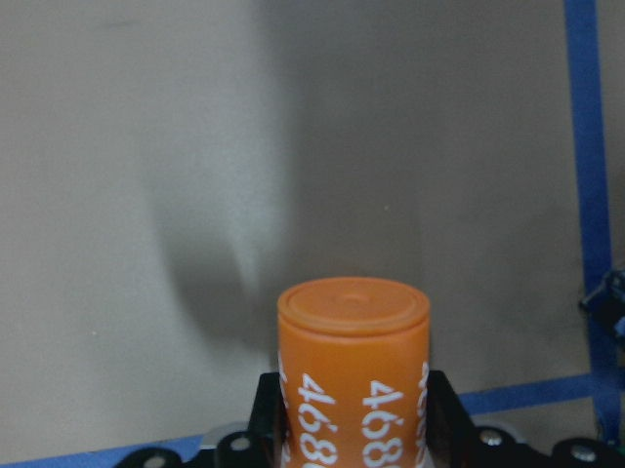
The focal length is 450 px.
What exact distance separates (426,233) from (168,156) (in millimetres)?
92

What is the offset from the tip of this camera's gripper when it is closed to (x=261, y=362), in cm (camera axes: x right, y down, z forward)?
(-3.3, -1.0, 0.8)

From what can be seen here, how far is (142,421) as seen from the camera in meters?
0.174

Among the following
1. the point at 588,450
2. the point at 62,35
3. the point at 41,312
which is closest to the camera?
the point at 588,450

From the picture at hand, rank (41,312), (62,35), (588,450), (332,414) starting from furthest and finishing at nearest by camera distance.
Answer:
(41,312), (62,35), (332,414), (588,450)

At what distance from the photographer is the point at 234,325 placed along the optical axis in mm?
166

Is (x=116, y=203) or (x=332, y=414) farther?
(x=116, y=203)

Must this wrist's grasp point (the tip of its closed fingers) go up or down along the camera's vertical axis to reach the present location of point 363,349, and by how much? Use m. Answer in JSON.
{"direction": "up", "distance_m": 0.027}

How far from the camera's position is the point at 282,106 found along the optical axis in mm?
149

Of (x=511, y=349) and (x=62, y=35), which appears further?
(x=511, y=349)

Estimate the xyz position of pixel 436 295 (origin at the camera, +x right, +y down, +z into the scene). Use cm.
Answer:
(4.3, 2.2, 16.3)

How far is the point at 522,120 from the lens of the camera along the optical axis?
0.490 feet

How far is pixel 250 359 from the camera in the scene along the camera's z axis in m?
0.168

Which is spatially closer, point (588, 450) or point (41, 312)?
point (588, 450)

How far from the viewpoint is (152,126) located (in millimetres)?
151

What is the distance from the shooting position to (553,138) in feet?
0.494

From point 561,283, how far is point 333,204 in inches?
3.39

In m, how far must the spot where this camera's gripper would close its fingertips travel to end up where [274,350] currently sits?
0.032

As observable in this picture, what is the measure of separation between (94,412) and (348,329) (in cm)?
11.6

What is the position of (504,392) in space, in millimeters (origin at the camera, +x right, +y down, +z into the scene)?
(71, 59, 171)

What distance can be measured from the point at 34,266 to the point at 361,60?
13.5 cm

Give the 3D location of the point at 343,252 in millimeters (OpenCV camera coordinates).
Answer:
(10, 6, 159)

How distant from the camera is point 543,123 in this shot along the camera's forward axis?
15.0 centimetres

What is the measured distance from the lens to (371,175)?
154 mm

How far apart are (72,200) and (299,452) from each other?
0.112 meters

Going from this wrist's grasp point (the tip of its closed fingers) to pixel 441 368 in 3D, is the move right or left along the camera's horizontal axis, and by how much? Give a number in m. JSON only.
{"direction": "right", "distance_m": 0.035}

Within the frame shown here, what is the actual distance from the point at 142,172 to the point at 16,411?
4.25 inches
